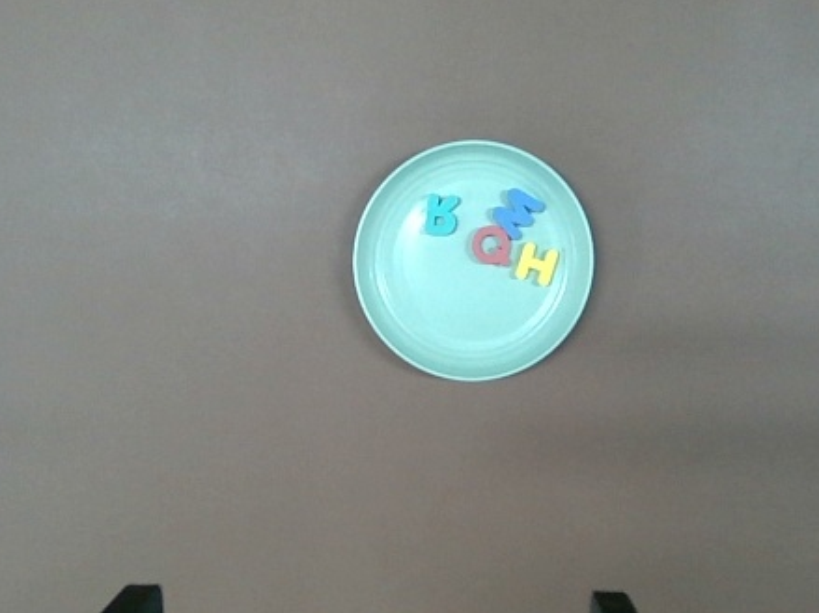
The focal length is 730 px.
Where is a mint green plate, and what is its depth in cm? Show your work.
Pixel: (452, 313)
Endpoints: (388, 345), (558, 175)
Apparent span = √((558 - 388)² + (345 - 175)²) = 240 px
Physical span ≈ 20.1 cm
Distance = focal length × physical span / apparent span = 730 × 20.1 / 240 = 61.1 cm
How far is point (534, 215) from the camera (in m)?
0.612
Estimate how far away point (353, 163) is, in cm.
61.8
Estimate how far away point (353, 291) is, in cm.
63.7
